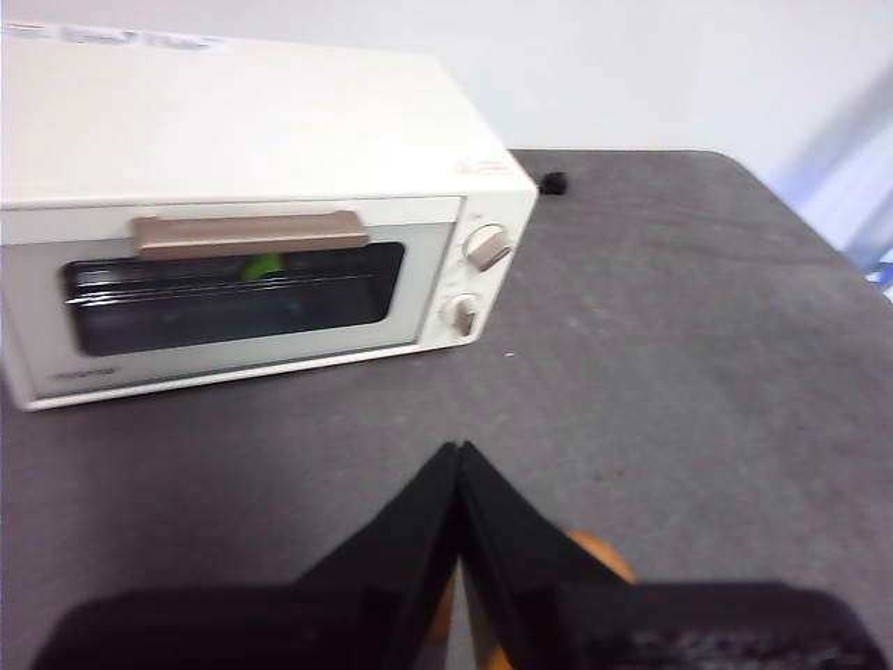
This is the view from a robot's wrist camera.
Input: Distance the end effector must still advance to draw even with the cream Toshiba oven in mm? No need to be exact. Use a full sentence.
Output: The forward distance from the fingertips along the approach axis to the cream Toshiba oven is 275 mm.
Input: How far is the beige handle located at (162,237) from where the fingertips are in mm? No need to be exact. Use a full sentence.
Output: From the end effector fingertips to the beige handle it is 297 mm.
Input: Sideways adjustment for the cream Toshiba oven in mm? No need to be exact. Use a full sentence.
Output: To be in line with the cream Toshiba oven, the fingertips should slide 136 mm left.
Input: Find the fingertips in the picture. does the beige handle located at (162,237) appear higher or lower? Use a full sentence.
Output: In the picture, the beige handle located at (162,237) appears higher than the fingertips.
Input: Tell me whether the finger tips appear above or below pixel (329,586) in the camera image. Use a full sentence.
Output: In the camera image, the finger tips are above pixel (329,586).
